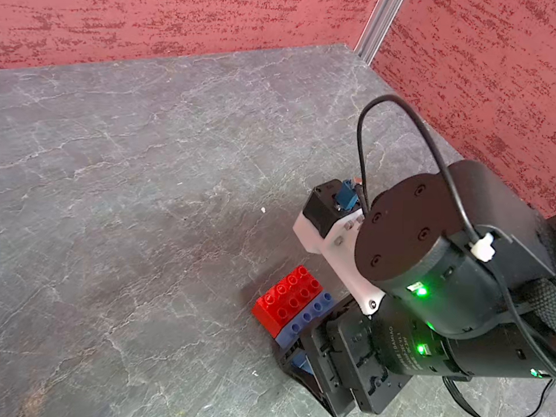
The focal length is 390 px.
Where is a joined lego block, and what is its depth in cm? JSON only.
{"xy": [284, 337], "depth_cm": 33.2}
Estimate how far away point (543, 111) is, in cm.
65.4
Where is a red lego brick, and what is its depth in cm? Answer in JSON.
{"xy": [292, 294], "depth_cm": 35.3}
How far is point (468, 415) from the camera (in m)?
0.389
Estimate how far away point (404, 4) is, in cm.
77.7
